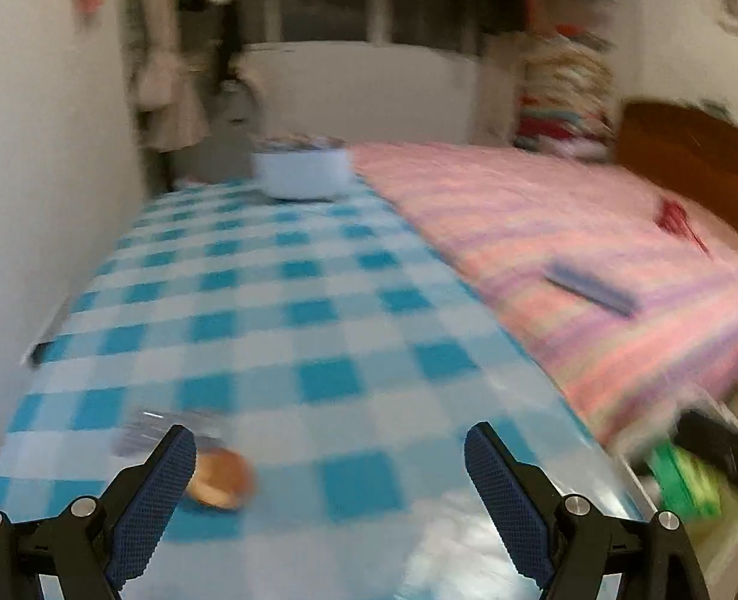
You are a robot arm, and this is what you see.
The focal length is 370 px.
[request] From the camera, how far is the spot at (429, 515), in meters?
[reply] around 0.209 meters
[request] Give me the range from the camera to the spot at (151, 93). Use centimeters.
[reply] around 117.4 centimeters
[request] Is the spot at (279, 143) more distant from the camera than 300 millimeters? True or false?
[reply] true
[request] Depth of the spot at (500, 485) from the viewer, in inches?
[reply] around 3.4 inches
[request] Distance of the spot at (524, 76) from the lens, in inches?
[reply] around 92.0 inches
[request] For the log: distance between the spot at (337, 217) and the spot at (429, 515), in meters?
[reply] around 0.547 meters
